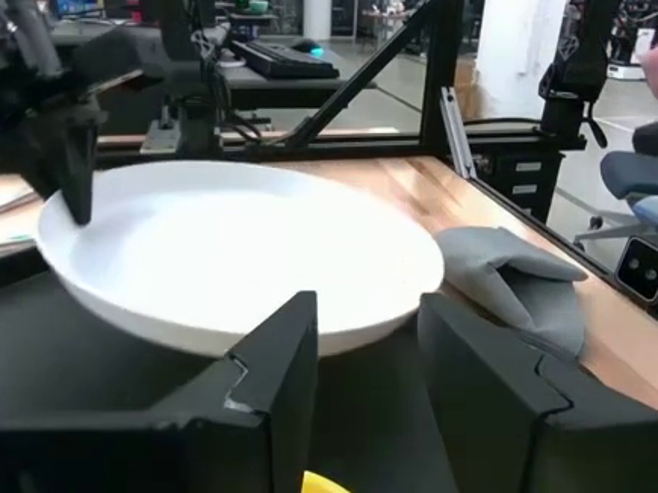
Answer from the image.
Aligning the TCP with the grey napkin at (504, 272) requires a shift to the right.
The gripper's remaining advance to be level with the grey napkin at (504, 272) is 27.4 centimeters.
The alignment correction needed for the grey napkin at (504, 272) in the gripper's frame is 13.8 centimeters to the right and 12.0 centimeters down.
